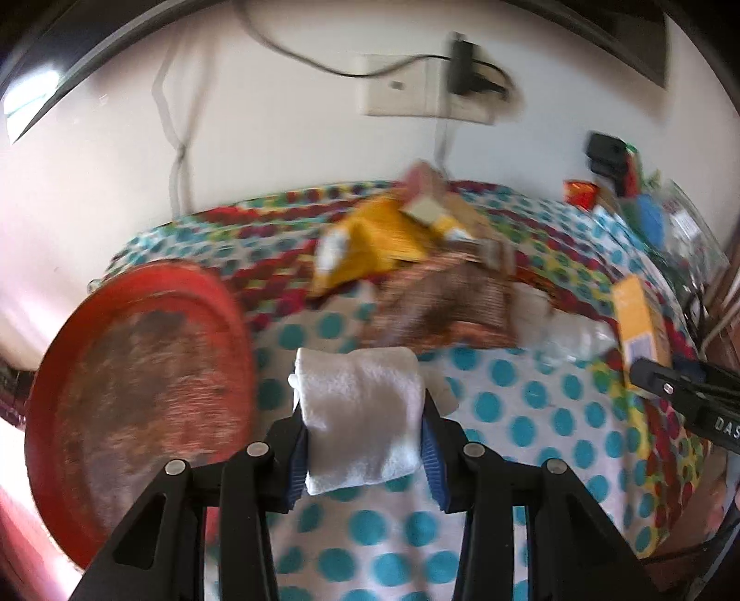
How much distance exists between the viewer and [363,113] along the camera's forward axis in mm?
288

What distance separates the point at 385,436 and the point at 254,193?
0.382 meters

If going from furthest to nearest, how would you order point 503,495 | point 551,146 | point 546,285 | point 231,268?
point 551,146 > point 231,268 > point 546,285 > point 503,495

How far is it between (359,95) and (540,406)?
381 millimetres

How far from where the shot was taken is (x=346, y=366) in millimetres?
108

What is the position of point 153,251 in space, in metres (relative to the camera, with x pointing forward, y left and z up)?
(0.315, 0.303, 0.097)

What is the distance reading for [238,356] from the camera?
0.710 feet

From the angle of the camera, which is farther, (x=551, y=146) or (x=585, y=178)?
(x=585, y=178)

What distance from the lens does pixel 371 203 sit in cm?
23.0

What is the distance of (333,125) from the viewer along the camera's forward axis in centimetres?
30.0

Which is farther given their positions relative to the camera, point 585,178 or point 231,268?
point 585,178

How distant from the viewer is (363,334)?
0.215 meters

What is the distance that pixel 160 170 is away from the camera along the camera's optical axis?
0.961 ft

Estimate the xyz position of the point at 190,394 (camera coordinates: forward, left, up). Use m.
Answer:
(0.195, 0.143, -0.061)

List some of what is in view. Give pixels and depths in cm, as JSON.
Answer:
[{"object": "red round tray", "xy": [134, 378], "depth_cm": 20.1}, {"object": "polka-dot tablecloth", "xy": [531, 416], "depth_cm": 18.1}, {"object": "folded white cloth", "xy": [361, 407], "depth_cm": 10.0}]

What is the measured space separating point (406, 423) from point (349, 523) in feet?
0.326

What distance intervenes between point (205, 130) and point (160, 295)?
0.224 m

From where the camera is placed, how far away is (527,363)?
20.9 cm
